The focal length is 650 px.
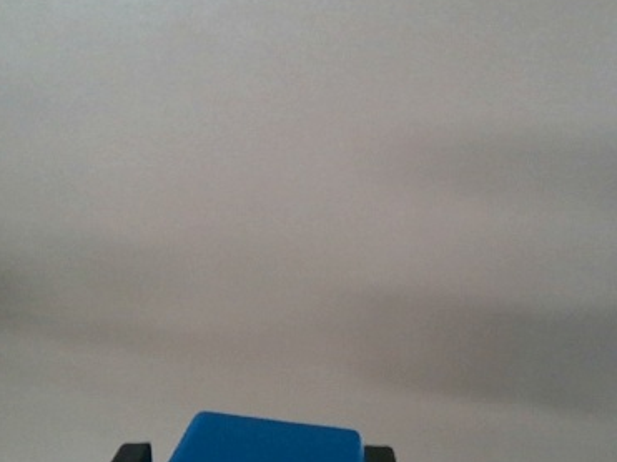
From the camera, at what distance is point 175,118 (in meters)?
0.374

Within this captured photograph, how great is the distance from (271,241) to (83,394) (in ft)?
0.575

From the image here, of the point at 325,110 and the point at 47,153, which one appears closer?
the point at 325,110

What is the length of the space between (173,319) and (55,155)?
0.125m

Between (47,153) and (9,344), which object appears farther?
(9,344)

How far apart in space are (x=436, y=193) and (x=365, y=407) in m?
0.147

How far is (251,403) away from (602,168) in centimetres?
25.6

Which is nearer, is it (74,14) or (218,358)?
(74,14)

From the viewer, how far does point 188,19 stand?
0.358 metres

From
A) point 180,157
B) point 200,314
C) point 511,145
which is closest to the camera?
point 511,145

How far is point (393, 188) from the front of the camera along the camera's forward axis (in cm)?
37.0

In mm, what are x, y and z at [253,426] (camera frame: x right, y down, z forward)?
(-16, 56, 182)

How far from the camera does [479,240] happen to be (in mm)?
372

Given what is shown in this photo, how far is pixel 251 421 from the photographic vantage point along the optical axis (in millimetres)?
184

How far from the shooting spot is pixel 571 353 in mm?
384

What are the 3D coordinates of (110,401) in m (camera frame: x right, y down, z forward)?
(-0.135, 0.117, 0.434)

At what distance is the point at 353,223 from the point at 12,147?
0.213 m

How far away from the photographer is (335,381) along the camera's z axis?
409mm

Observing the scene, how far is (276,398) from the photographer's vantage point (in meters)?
0.417

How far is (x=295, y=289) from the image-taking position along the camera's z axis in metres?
0.395

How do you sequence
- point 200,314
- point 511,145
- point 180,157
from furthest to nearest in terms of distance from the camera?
1. point 200,314
2. point 180,157
3. point 511,145

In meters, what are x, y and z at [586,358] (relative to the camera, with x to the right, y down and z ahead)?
(0.166, 0.076, 0.383)

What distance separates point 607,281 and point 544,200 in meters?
0.062
